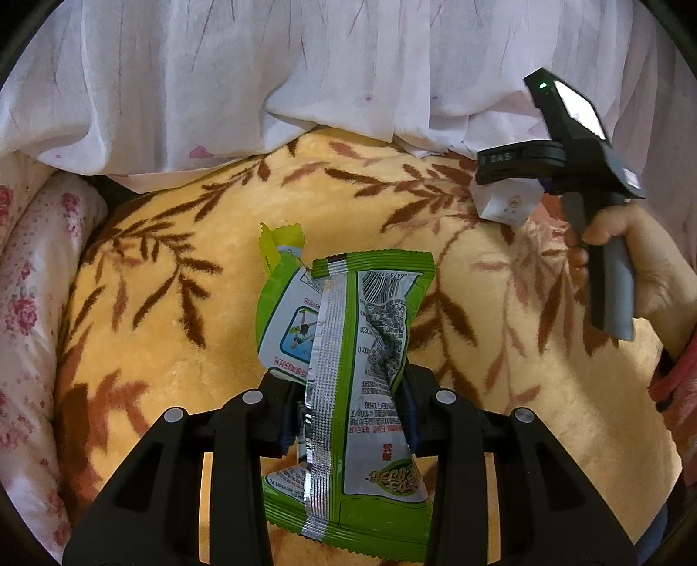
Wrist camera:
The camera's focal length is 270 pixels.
Tell me whether the box seen at column 505, row 204 is closer to the camera than the yellow blanket seen at column 173, row 305.
Answer:
no
Tell me whether pixel column 356, row 432 is closer to the camera than the white sheer curtain seen at column 305, row 87.
Answer:
yes
Tell me whether pixel column 461, row 405 is closer to the camera than pixel column 164, row 102.
Answer:
yes
Tell me whether pixel column 481, row 74 is closer to the camera than pixel column 529, row 113.
Answer:
yes
Tell me whether pixel column 539, row 151 is closer to the camera than pixel column 333, row 156.
Answer:
yes
I need the actual distance from the box seen at column 505, row 204 to the yellow blanket seen at column 173, row 305, not the on-screen one. Use centimetres.
Answer:
Just about 34.4 cm.
What's the length of the vector from pixel column 461, row 405 to the white sheer curtain seen at column 305, row 87 in centimetres?
Answer:
approx 37.2 cm
Can you measure pixel column 539, row 151 to pixel column 356, row 432 in centimetres?
Answer:
Best guess: 20.5 cm.
